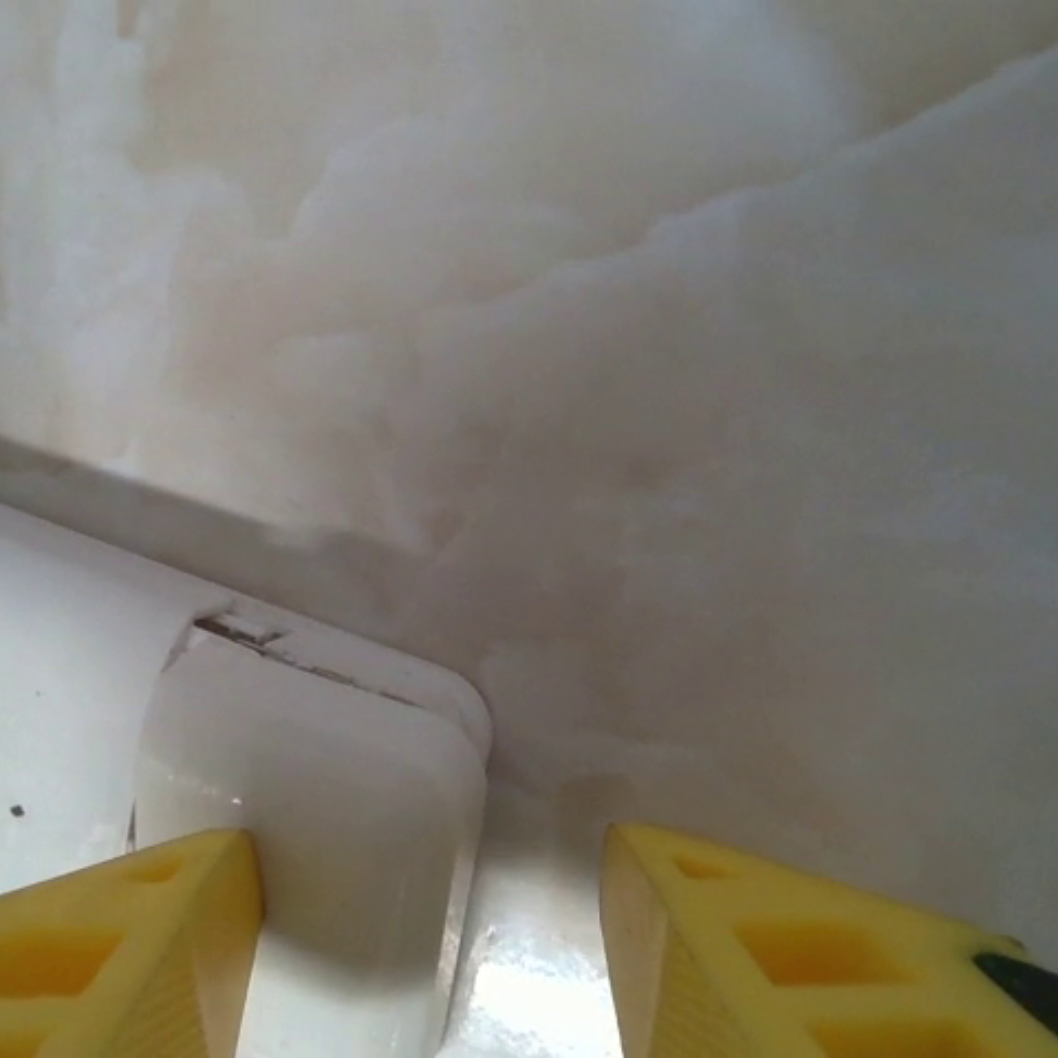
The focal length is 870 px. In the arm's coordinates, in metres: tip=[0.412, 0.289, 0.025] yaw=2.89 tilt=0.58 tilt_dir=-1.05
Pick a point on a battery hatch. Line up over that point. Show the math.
Battery hatch: at (316, 772)
Where the gripper would land: (429, 866)
Offset right in the picture ≈ -0.012 m
Offset up in the picture ≈ 0.010 m
Picture right, in the arm's axes = (cos(yaw), sin(yaw)) = (cos(2.89), sin(2.89)) = (-0.969, 0.249)
Picture up, in the arm's axes = (-sin(yaw), cos(yaw)) = (-0.249, -0.969)
Move = offset right * picture right + offset up * picture up = -0.012 * (-0.969, 0.249) + 0.010 * (-0.249, -0.969) = (0.009, -0.013) m
New position = tip + move = (0.412, 0.289) + (0.009, -0.013) = (0.421, 0.276) m
Distance to move = sqrt(0.009^2 + (-0.013)^2) = 0.016 m
Lined up before moving (within 0.02 m)? 0.016 < 0.02, so yes
